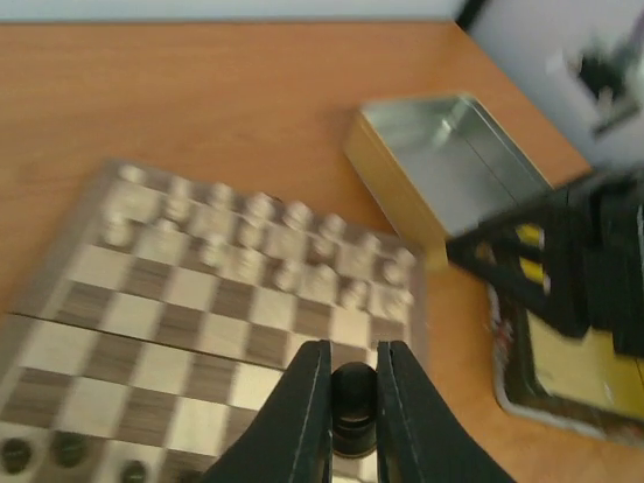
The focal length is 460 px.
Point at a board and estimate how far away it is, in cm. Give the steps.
Location: (146, 343)
Edge pixels: (4, 322), (425, 322)
Span in pixels = 425 - 4 = 421 px
Actual span ≈ 29.4 cm
Distance from the camera = focal length × actual span / span in pixels = 460 × 29.4 / 421 = 32.1 cm
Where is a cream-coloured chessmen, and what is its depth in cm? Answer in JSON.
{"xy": [177, 202], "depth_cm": 34.4}
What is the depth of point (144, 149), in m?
0.420
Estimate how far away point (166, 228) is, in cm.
35.1
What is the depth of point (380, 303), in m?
0.375
